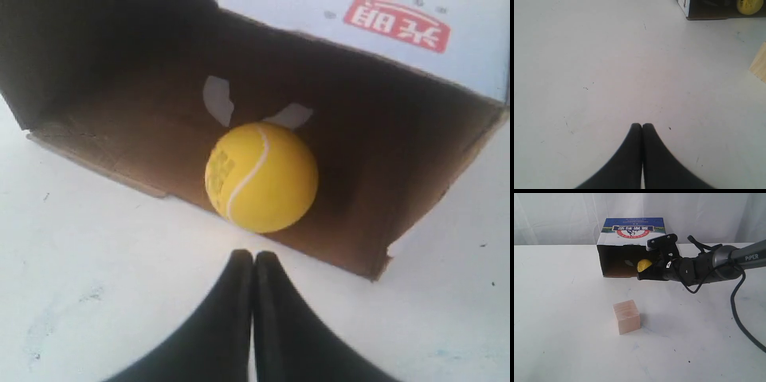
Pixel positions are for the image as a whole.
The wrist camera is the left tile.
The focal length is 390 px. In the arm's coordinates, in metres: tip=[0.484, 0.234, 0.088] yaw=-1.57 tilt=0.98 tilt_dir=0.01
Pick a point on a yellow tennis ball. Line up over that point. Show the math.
Yellow tennis ball: at (262, 177)
Where the gripper would land: (252, 337)
Offset right in the image: about 0.004 m
Offset up in the image: about 0.050 m
Image right, in the arm's axes = (cos(yaw), sin(yaw)) = (cos(-1.57), sin(-1.57)) = (0.001, -1.000)
Image up, in the arm's axes = (-sin(yaw), cos(yaw)) = (1.000, 0.001)
Move = offset right * image right + offset up * image up = 0.004 * (0.001, -1.000) + 0.050 * (1.000, 0.001) = (0.050, -0.004) m
Goal = tip + move = (0.484, 0.234) + (0.050, -0.004) = (0.534, 0.230) m
Distance to move = sqrt(0.050^2 + (-0.004)^2) = 0.050 m
Lined up already (within 0.02 m)? 0.050 >= 0.02, so no
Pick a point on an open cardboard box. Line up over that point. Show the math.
Open cardboard box: at (399, 175)
Where the gripper would land: (252, 337)
Offset right in the image: about 0.084 m
Offset up in the image: about 0.087 m
Image right, in the arm's axes = (cos(yaw), sin(yaw)) = (cos(-1.57), sin(-1.57)) = (0.001, -1.000)
Image up, in the arm's axes = (-sin(yaw), cos(yaw)) = (1.000, 0.001)
Move = offset right * image right + offset up * image up = 0.084 * (0.001, -1.000) + 0.087 * (1.000, 0.001) = (0.087, -0.084) m
Goal = tip + move = (0.484, 0.234) + (0.087, -0.084) = (0.571, 0.150) m
Distance to move = sqrt(0.087^2 + (-0.084)^2) = 0.121 m
Lined up already (within 0.02 m)? 0.121 >= 0.02, so no
